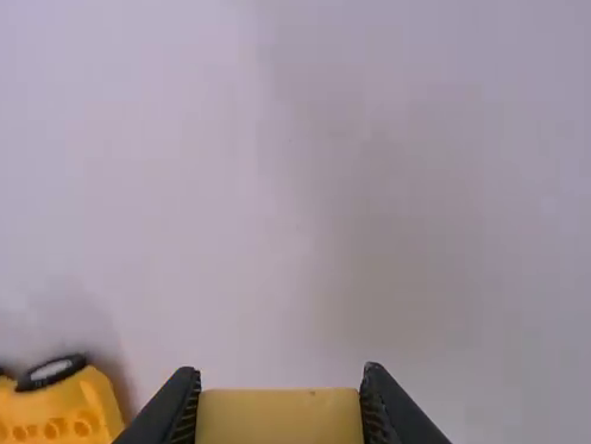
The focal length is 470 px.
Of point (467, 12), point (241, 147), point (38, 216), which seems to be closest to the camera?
point (467, 12)

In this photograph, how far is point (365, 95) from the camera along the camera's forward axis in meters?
0.151

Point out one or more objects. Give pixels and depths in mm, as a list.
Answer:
- round wheels [52, 371]: 177 mm

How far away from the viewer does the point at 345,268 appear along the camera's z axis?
0.163 meters

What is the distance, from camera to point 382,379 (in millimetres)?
84

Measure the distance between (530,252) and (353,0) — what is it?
97 millimetres

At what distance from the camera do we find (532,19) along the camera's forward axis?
13.7 centimetres

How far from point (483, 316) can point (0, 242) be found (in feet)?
0.641

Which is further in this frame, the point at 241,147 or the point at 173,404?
the point at 241,147

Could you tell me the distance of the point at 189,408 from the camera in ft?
0.265

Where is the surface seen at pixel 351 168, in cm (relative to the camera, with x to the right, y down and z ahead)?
(1.8, -1.8, 15.6)

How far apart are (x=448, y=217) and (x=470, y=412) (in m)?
0.069

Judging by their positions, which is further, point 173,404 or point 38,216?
point 38,216

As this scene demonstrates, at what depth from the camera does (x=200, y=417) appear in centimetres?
8.5

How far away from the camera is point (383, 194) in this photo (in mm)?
155

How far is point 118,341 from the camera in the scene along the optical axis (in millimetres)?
191

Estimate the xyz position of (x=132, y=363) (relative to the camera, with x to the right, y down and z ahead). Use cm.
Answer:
(-6.8, 5.9, 19.1)
